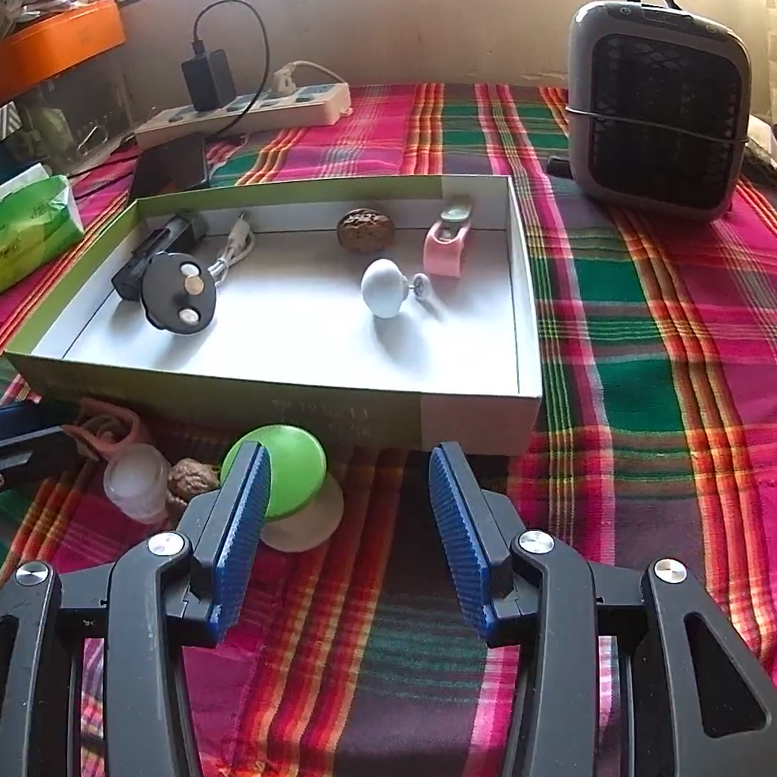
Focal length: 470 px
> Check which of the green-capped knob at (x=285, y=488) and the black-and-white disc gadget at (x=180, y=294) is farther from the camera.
the black-and-white disc gadget
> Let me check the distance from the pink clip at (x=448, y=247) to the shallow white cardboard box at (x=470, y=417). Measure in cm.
It's about 9.9 cm.
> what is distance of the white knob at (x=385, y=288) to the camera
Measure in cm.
Estimated at 19.9 cm.
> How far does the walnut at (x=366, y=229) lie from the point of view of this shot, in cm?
The camera is 23.3 cm from the walnut at (x=366, y=229).
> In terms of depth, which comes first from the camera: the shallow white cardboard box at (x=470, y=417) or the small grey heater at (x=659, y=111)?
Looks like the shallow white cardboard box.
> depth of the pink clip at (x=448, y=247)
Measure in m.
Roughly 0.212 m.
